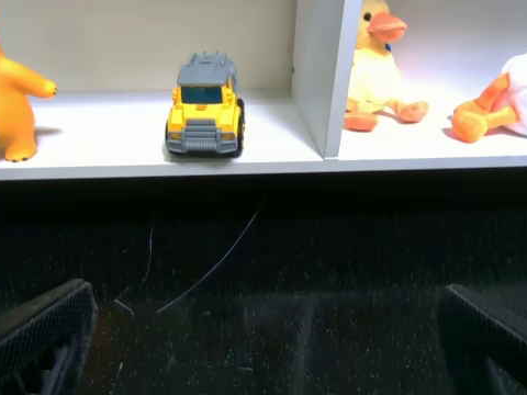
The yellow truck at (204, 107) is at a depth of 27.6 cm.
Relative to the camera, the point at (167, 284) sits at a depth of 30.7 cm.
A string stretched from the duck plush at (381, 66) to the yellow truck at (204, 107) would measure 18.5 cm.
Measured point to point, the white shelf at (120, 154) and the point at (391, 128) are 25.5 cm apart.
